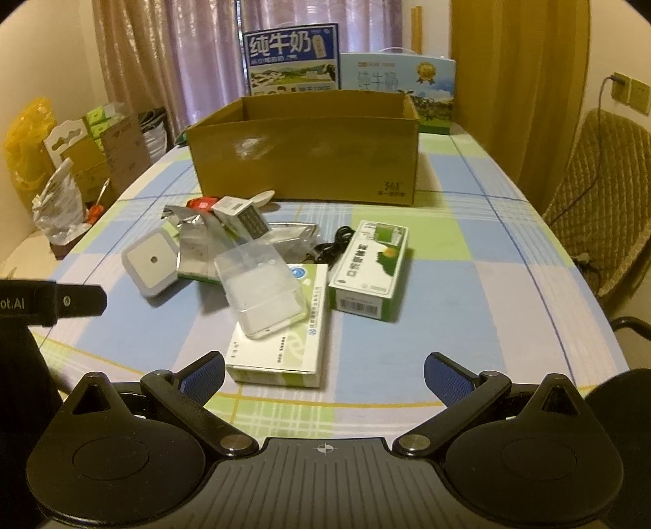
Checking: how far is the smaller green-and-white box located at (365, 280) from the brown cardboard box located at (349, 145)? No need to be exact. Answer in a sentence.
The estimated distance from the brown cardboard box located at (349, 145) to the smaller green-and-white box located at (365, 280) is 20 cm.
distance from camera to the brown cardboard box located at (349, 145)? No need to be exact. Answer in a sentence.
The image puts the brown cardboard box located at (349, 145) at a depth of 37 cm.
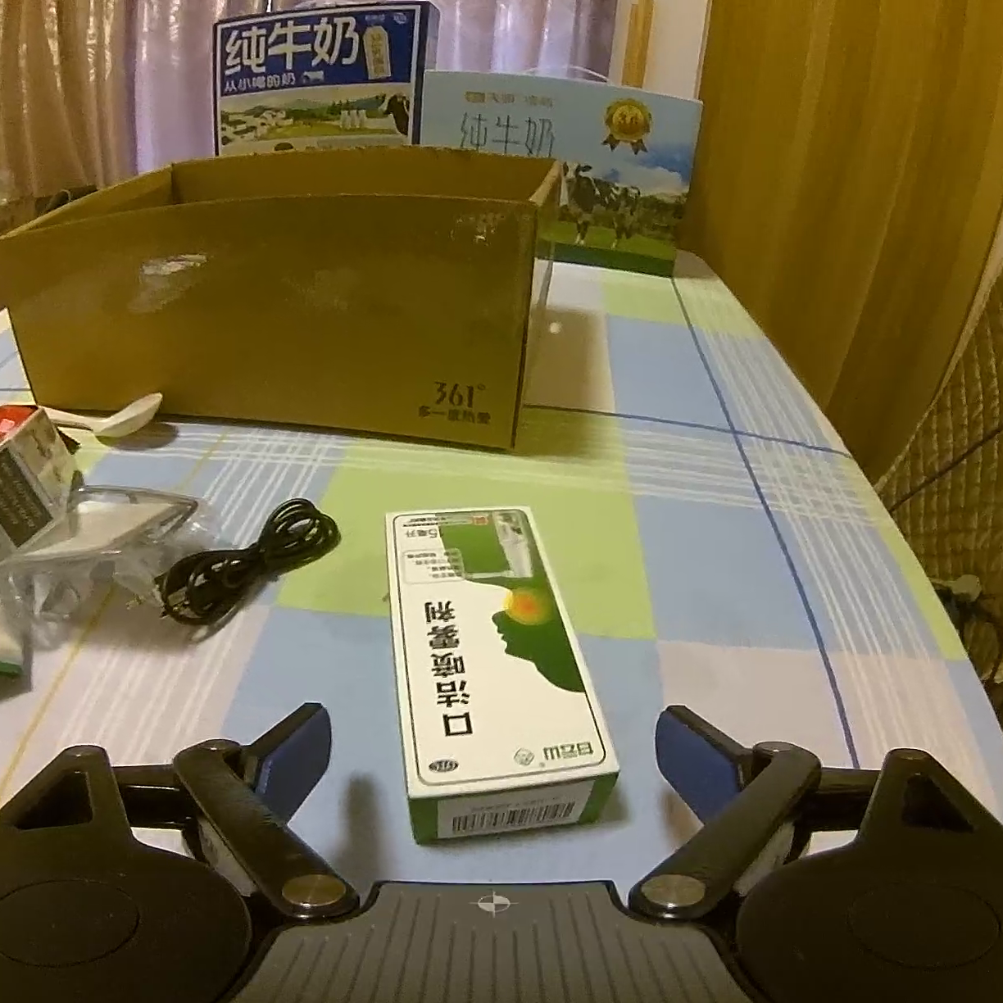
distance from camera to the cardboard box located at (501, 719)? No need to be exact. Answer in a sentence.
The image puts the cardboard box located at (501, 719) at a depth of 16 cm.
